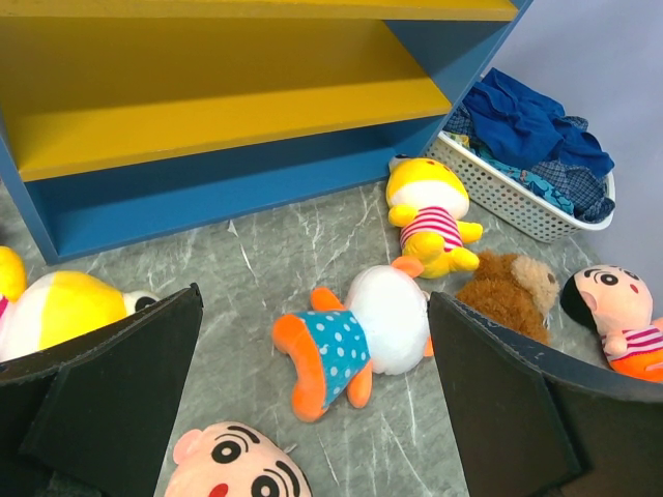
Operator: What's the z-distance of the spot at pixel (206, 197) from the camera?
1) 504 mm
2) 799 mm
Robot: 1
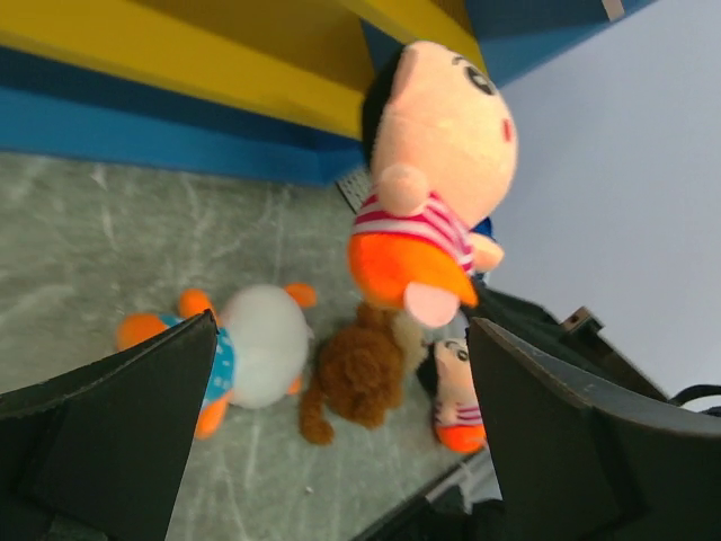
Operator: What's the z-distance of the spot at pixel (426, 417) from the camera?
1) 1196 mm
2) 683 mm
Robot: 2
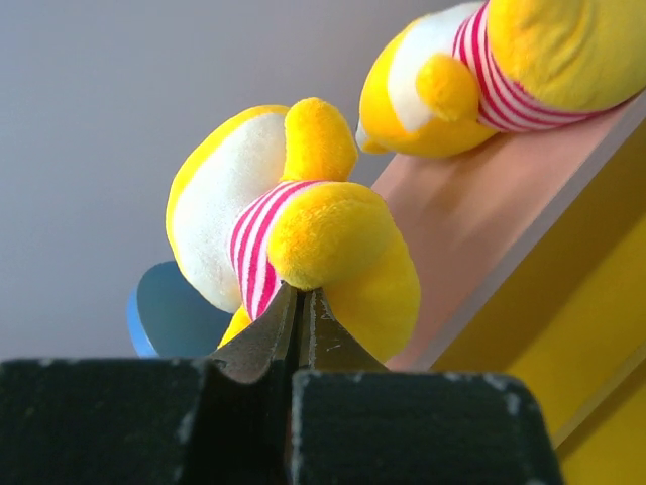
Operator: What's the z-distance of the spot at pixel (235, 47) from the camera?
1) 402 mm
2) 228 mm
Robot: 1
